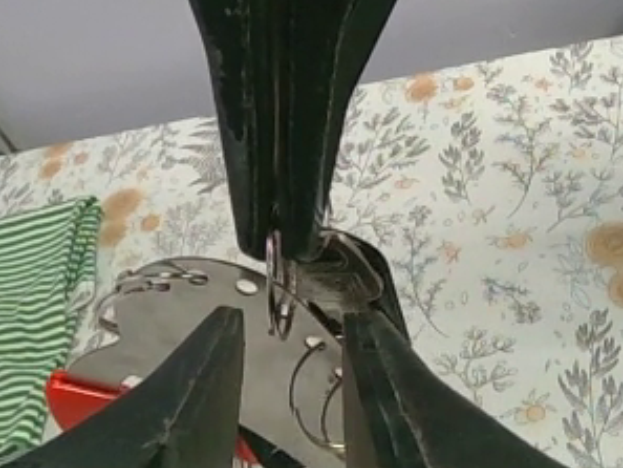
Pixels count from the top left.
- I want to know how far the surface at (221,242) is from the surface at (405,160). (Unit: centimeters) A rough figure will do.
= 17
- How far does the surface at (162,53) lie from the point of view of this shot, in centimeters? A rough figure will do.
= 85
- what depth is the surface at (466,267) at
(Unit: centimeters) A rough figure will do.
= 57
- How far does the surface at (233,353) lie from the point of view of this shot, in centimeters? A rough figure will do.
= 13
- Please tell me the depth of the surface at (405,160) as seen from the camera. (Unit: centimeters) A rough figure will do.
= 67
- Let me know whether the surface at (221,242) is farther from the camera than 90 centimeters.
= no
